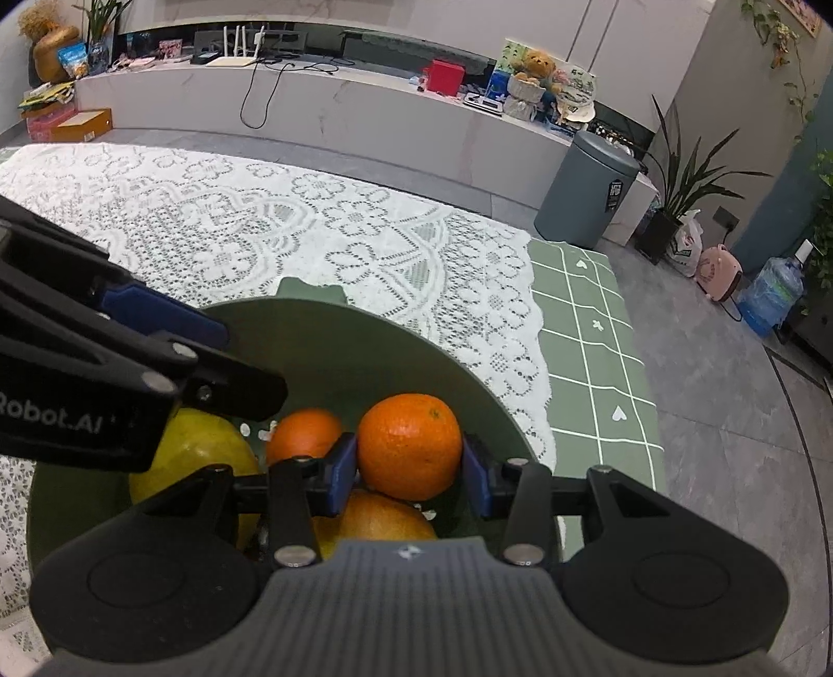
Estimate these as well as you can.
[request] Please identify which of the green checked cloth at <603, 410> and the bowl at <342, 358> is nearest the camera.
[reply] the bowl
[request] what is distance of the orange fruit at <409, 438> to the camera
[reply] roughly 13.4cm
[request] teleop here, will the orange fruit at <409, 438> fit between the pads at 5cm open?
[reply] yes
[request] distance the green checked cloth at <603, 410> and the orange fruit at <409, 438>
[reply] roughly 21.1cm
